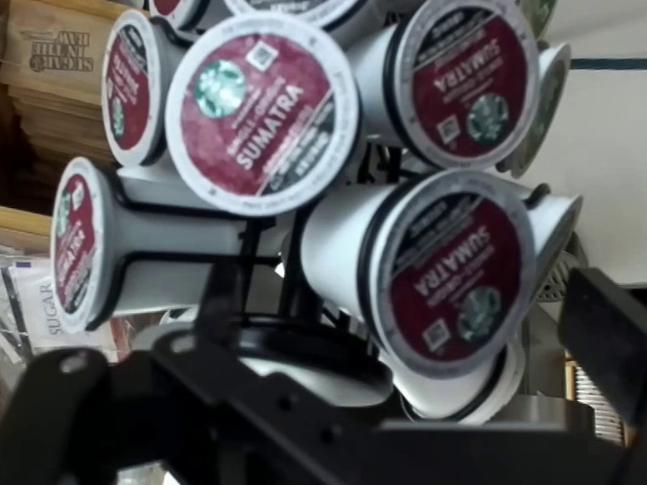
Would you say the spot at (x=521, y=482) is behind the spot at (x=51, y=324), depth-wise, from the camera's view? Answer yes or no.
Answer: no
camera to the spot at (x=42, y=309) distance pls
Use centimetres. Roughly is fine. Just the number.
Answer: 31
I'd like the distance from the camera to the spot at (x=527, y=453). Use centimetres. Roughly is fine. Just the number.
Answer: 9
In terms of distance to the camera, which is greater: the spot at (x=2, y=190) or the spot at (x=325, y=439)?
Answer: spot at (x=2, y=190)
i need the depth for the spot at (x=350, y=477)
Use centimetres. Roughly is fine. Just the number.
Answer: 8
